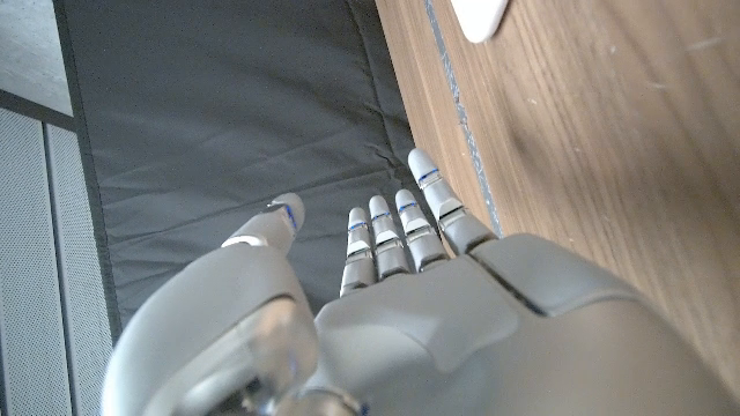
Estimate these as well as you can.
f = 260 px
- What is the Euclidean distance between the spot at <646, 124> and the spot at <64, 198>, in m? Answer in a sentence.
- They're about 1.613 meters apart.
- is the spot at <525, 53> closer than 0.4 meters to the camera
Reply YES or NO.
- YES.
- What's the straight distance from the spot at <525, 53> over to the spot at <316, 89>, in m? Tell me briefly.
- approx 0.518 meters
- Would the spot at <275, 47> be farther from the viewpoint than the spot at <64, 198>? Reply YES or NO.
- NO.
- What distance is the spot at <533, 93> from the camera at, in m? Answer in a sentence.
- Its depth is about 0.161 meters.
